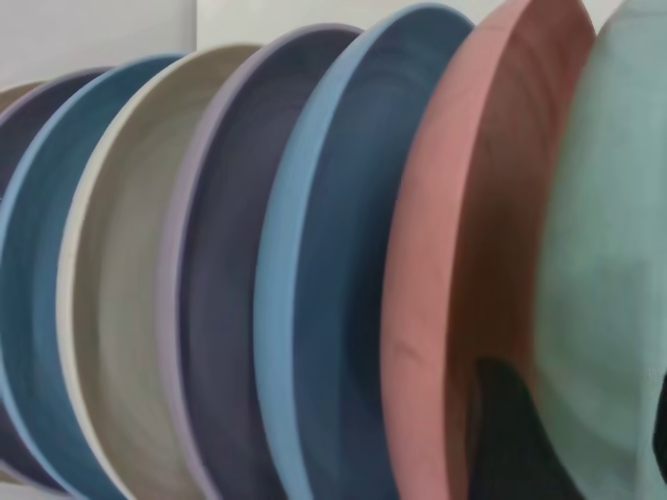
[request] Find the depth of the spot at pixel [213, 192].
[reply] 0.195 m.
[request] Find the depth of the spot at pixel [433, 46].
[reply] 0.237 m.
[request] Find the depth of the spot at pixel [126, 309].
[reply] 0.211 m.
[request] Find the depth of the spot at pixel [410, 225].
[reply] 0.144 m.
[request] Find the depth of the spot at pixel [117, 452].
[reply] 0.206 m.
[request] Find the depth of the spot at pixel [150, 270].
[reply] 0.221 m.
